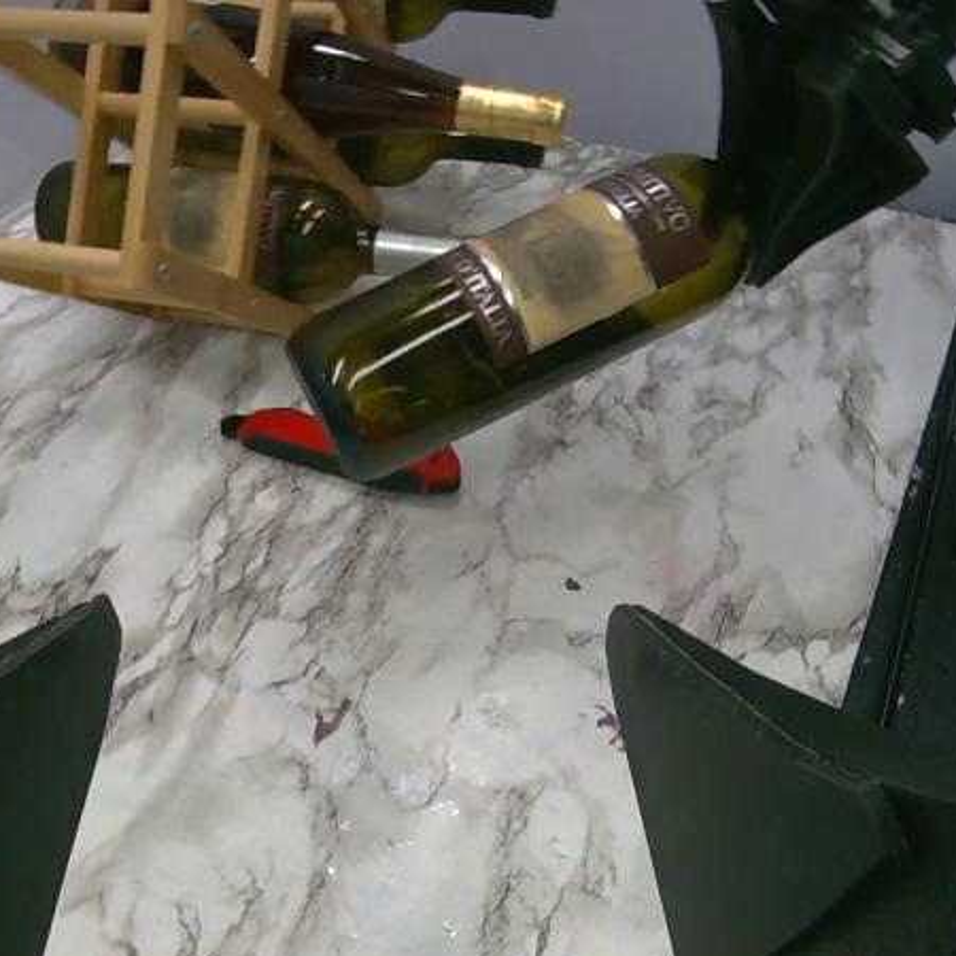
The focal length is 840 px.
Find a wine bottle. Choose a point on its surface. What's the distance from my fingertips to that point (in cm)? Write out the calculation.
Where the fingertips would meet: pixel (360, 626), depth ≈ 14.9 cm
Wine bottle: pixel (445, 349), depth ≈ 33.0 cm
Ahead = object depth − fingertip depth = 33.0 − 14.9 = 18.1 cm
Right of the fingertips ≈ 2.5 cm
Down from the fingertips ≈ -8.6 cm
Distance = √(ahead² + right² + down²) = √(18.1² + 2.5² + (-8.6)²) = 20.2 cm
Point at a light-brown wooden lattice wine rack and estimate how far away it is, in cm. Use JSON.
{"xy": [143, 277], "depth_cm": 36.6}
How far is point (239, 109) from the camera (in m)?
0.46
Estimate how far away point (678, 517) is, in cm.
47.1
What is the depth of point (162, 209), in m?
0.38
